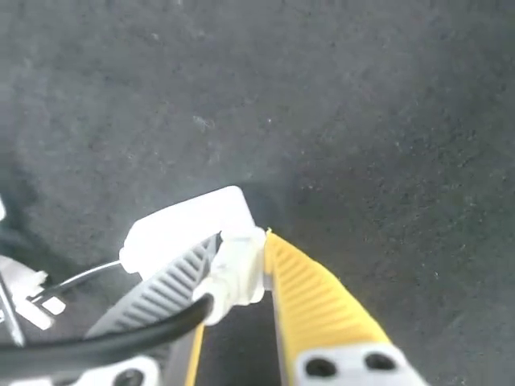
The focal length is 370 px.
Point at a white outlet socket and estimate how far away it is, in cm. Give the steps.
Position in the image: (181, 229)
Opposite edges: (120, 260), (244, 201)
Apparent size = √((244 - 120)² + (260 - 201)²) = 137 px
Actual size ≈ 5.5 cm
Depth = focal length · actual size / apparent size = 370 · 5.5 / 137 = 14.9 cm
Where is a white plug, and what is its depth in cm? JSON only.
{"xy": [235, 277], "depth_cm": 10.7}
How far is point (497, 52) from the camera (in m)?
0.127
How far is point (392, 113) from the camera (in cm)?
13.5
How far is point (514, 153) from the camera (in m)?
0.142
